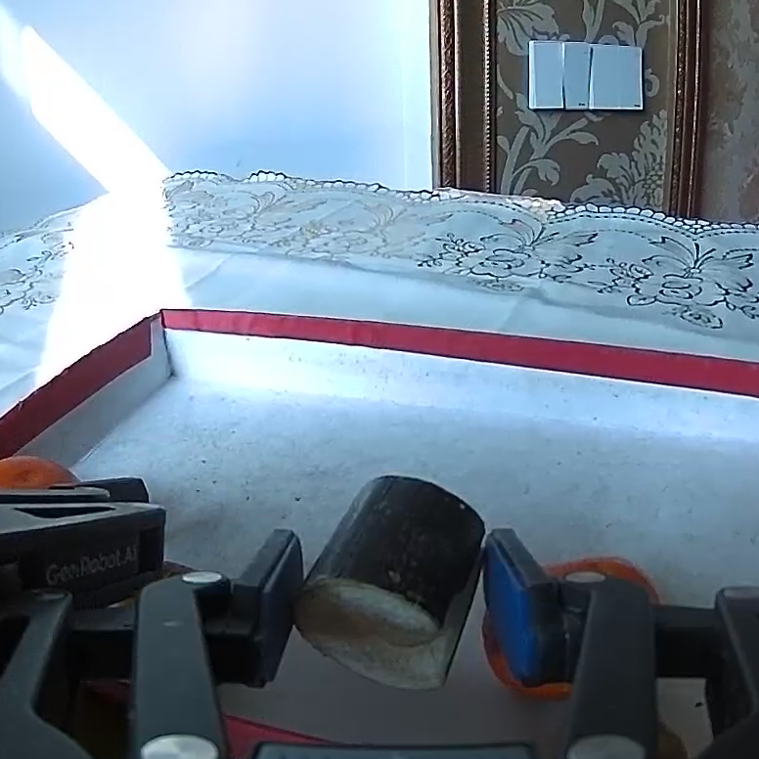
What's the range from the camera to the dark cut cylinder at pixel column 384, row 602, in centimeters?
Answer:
11.7 centimeters
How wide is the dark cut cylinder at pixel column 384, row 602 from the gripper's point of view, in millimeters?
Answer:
28 millimeters
